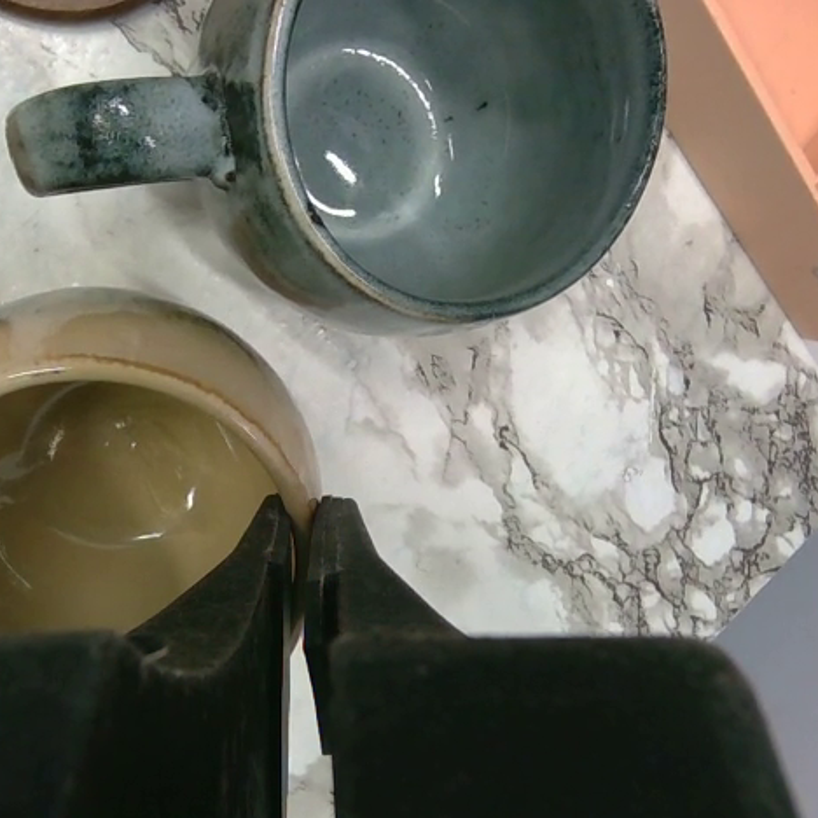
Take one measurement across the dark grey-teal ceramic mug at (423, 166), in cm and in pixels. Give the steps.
Actual size ~ 12.1 cm
Endpoints: (16, 166), (651, 166)
Size in pixels = 651 - 16 = 635 px
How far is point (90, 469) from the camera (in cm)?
17.4
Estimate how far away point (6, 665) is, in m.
0.033
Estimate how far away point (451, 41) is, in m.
0.177
